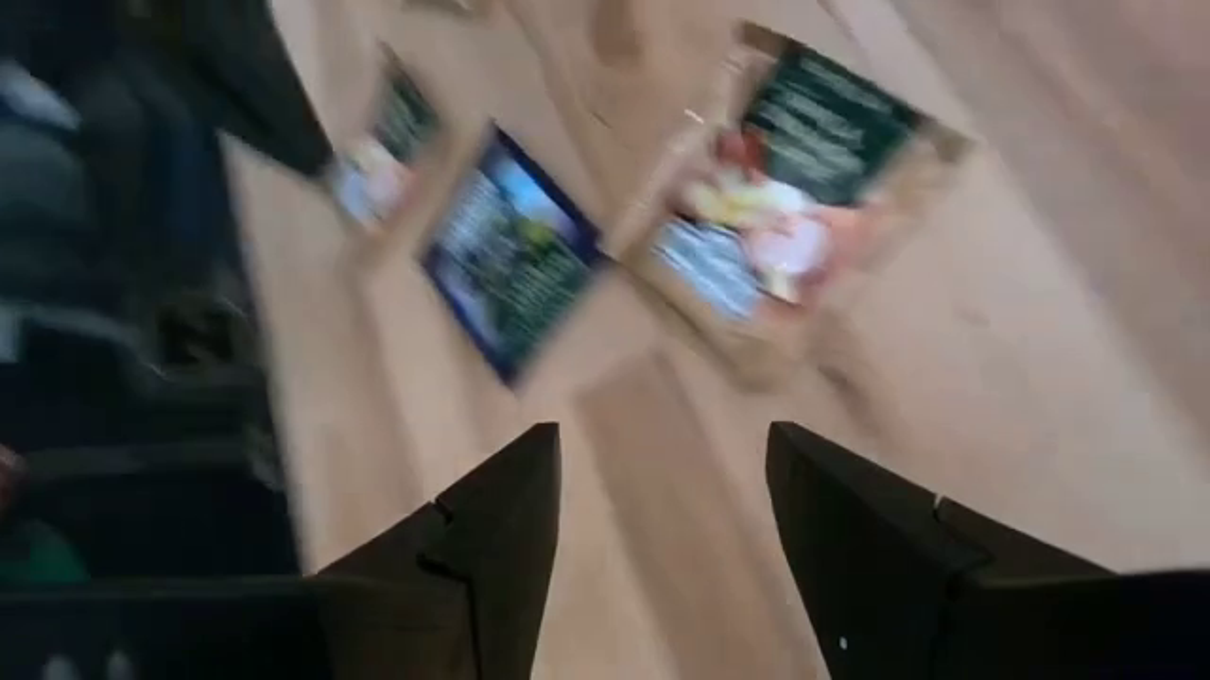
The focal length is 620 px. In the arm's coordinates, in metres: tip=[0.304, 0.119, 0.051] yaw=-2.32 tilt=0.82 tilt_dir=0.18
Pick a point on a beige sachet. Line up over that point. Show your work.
Beige sachet: pixel (795, 159)
Where the gripper would land: (811, 429)
Error right in the picture ≈ 0.000 m
Error up in the picture ≈ 0.068 m
Picture right, in the arm's axes = (cos(yaw), sin(yaw)) = (cos(-2.32), sin(-2.32)) = (-0.681, -0.732)
Picture up, in the arm's axes = (-sin(yaw), cos(yaw)) = (0.732, -0.681)
Move = error right × picture right + error up × picture up = 0.000 × (-0.681, -0.732) + 0.068 × (0.732, -0.681) = (0.050, -0.046) m
Goal = tip + move = (0.304, 0.119) + (0.050, -0.046) = (0.354, 0.073) m
Length of the move = √(0.050² + (-0.046)²) = 0.068 m
Lined up before the move (within 0.02 m)? 0.068 ≥ 0.02, so no
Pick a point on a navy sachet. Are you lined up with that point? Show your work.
Navy sachet: pixel (513, 248)
Where the gripper would land: (811, 429)
Error right in the picture ≈ -0.099 m
Error up in the picture ≈ 0.058 m
Picture right, in the arm's axes = (cos(yaw), sin(yaw)) = (cos(-2.32), sin(-2.32)) = (-0.681, -0.732)
Picture up, in the arm's axes = (-sin(yaw), cos(yaw)) = (0.732, -0.681)
Move = error right × picture right + error up × picture up = -0.099 × (-0.681, -0.732) + 0.058 × (0.732, -0.681) = (0.110, 0.033) m
Goal = tip + move = (0.304, 0.119) + (0.110, 0.033) = (0.414, 0.152) m
Length of the move = √(0.110² + 0.033²) = 0.115 m
Lined up (within 0.02 m)? 0.115 ≥ 0.02, so no
